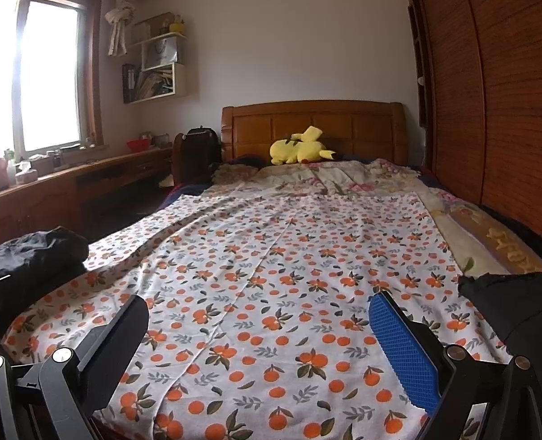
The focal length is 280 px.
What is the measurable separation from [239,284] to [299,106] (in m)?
1.82

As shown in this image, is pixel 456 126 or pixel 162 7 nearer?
pixel 456 126

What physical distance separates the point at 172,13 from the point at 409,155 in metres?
2.48

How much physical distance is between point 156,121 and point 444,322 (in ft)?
8.75

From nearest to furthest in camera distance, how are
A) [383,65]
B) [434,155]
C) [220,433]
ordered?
[220,433] → [434,155] → [383,65]

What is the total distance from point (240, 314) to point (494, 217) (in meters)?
0.93

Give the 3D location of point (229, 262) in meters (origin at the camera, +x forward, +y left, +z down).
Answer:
(0.718, 0.109, 0.113)

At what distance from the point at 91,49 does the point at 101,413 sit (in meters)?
2.44

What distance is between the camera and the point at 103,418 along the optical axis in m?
0.26

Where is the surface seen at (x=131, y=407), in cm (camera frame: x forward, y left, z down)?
(27.3, 18.6, 25.5)

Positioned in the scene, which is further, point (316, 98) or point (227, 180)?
point (316, 98)

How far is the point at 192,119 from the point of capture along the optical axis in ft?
7.57

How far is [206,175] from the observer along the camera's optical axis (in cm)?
180.8

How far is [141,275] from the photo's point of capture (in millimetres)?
641

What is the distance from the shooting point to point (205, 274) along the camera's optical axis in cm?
65.4

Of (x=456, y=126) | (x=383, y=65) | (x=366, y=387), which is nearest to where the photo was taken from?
(x=366, y=387)

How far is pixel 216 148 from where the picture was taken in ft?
7.02

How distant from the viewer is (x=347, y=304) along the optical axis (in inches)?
19.96

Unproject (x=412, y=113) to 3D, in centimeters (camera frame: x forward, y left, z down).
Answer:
(194.9, -118.0, -87.5)

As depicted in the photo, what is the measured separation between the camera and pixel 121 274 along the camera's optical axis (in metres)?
0.65

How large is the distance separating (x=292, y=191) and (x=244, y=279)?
0.89m

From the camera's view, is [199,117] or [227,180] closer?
[227,180]

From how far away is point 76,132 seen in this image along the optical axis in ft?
5.65
